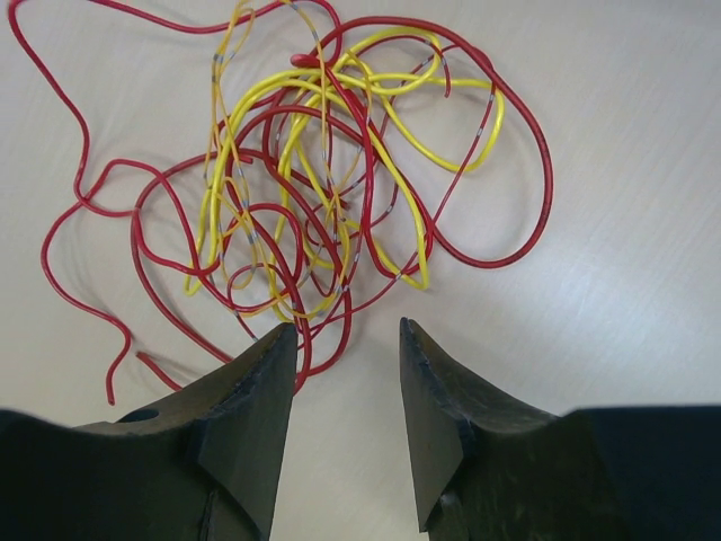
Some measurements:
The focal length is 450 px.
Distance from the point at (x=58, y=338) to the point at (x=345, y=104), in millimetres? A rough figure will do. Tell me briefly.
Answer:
Roughly 204 millimeters.
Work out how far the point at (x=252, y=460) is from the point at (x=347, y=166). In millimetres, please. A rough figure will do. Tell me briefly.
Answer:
Estimated: 153 millimeters.
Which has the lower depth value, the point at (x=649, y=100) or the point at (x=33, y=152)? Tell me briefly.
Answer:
The point at (x=649, y=100) is nearer.
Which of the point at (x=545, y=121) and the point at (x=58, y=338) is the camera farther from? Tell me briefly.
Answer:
The point at (x=58, y=338).
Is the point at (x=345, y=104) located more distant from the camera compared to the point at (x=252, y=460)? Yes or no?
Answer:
Yes.
